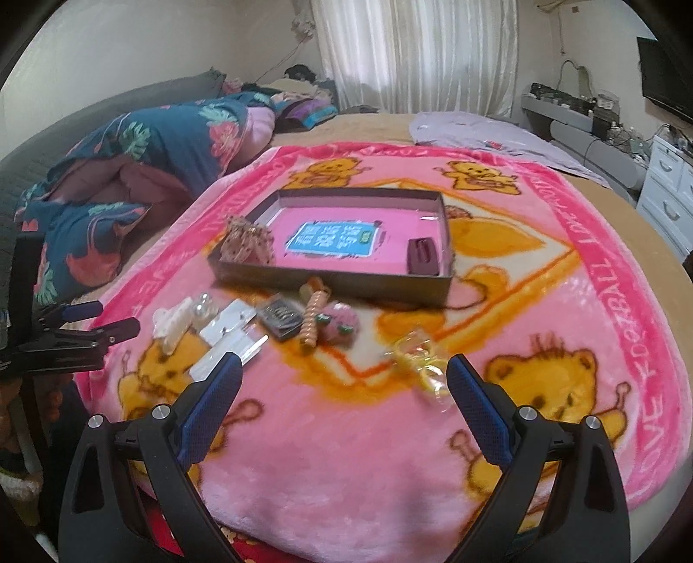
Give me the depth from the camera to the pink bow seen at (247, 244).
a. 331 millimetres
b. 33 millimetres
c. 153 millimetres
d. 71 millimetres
a

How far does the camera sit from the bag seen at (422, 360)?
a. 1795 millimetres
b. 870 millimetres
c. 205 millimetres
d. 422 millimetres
c

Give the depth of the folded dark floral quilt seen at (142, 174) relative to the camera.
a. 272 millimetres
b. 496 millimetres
b

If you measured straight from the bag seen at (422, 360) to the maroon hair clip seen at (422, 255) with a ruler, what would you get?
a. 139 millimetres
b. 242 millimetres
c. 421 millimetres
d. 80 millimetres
a

